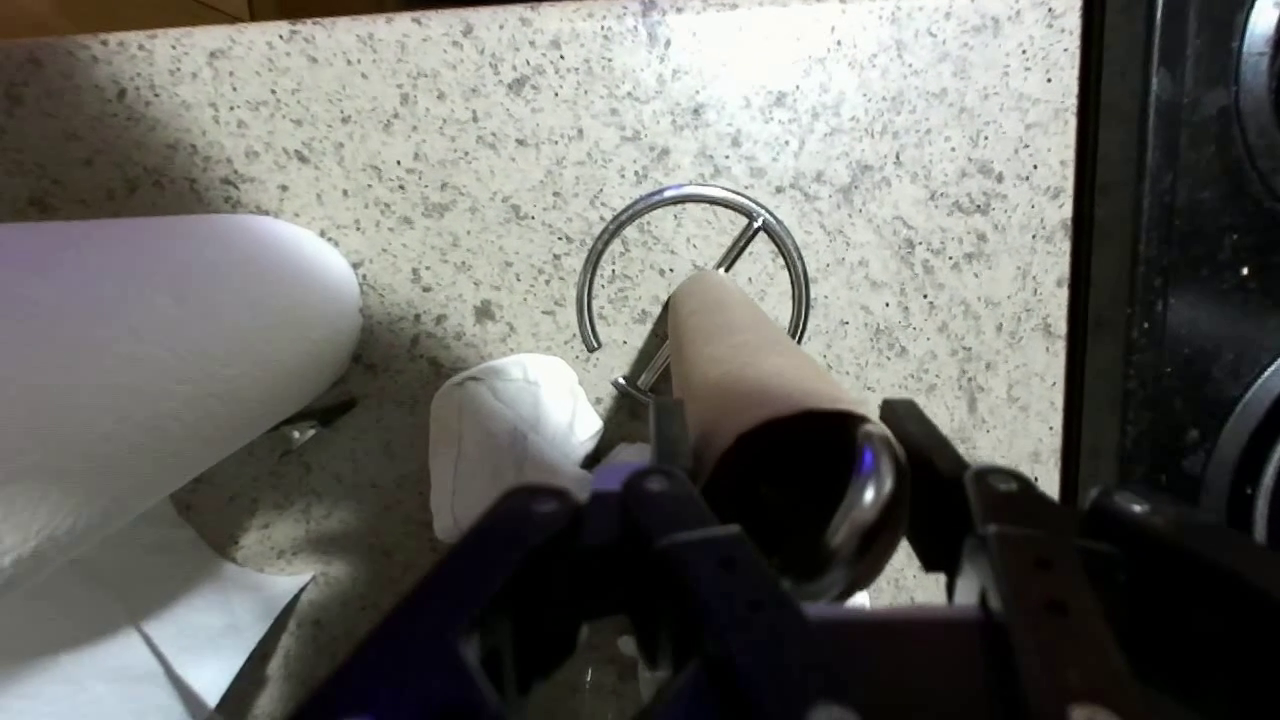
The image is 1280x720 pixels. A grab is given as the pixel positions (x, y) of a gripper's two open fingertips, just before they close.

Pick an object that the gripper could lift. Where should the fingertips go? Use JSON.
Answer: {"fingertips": [[683, 162], [687, 222]]}

